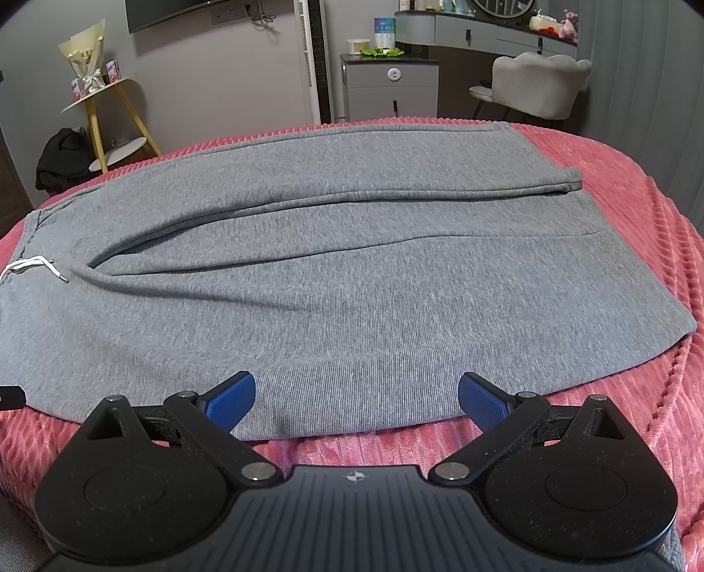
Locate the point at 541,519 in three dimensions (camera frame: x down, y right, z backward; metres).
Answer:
(0.037, 0.032, -0.040)

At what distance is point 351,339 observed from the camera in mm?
217

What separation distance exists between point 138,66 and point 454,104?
5.941 ft

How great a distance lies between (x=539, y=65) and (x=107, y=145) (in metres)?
2.486

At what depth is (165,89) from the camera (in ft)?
4.685

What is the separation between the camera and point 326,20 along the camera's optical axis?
1.250 m

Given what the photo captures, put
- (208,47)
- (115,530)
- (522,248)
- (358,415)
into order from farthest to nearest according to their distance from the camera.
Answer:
(208,47)
(522,248)
(358,415)
(115,530)

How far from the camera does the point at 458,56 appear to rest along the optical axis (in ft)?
3.816

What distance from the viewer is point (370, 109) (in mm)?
1335

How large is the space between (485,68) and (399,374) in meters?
1.635

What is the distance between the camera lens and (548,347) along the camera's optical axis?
0.204m

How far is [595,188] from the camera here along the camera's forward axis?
1.158 feet

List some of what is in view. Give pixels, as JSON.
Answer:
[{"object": "pink bed", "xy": [637, 211]}, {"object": "grey pants", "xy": [334, 281]}]

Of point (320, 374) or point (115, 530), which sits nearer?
point (115, 530)

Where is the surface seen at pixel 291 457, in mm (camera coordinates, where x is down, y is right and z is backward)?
(88, -35, -170)

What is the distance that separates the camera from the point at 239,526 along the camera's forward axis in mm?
42

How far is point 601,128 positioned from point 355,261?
5.494 feet

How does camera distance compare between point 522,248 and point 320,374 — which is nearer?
point 320,374
